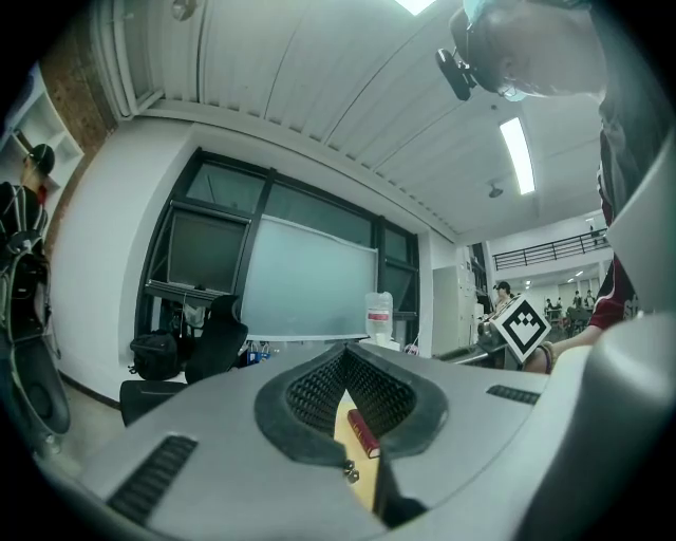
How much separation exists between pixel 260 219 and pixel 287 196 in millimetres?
536

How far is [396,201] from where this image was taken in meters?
2.111

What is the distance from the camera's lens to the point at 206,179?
129.3cm

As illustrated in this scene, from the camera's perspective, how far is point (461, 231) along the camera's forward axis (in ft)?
9.708

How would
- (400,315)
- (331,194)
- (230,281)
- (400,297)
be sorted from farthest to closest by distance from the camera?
(400,297) → (400,315) → (331,194) → (230,281)

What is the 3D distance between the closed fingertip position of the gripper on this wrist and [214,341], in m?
1.136

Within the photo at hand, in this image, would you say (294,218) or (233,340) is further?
(294,218)

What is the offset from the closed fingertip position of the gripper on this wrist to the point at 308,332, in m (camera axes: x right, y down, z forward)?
(-0.342, 0.624, 1.505)

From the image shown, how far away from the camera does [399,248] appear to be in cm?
269.7

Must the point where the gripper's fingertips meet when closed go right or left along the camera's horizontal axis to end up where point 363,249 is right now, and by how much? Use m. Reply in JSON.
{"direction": "right", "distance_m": 0.314}

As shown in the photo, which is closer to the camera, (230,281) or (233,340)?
(233,340)

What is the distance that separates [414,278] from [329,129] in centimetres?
247.6

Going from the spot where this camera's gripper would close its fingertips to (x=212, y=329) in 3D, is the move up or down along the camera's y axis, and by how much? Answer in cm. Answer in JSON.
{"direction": "down", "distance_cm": 36.1}

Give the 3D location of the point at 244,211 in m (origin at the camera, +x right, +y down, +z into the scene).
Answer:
(-0.926, -0.549, 1.364)

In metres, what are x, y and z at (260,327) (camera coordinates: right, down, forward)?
(-0.757, 0.554, 1.373)

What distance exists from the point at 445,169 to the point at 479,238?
2.070m

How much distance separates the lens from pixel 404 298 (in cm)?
258.4

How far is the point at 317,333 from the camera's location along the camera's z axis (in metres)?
1.662

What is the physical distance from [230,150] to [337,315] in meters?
2.178

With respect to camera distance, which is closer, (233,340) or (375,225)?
(233,340)

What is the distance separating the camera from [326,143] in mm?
1519

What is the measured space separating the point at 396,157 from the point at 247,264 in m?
1.993

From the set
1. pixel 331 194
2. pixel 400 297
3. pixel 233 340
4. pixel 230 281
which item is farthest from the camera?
pixel 400 297

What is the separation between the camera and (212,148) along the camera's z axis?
1177 millimetres

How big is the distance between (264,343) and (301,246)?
1.063m

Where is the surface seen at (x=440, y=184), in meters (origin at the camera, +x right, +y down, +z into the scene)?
(1.400, -1.176, 1.866)

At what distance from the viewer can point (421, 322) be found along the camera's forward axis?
2.360 meters
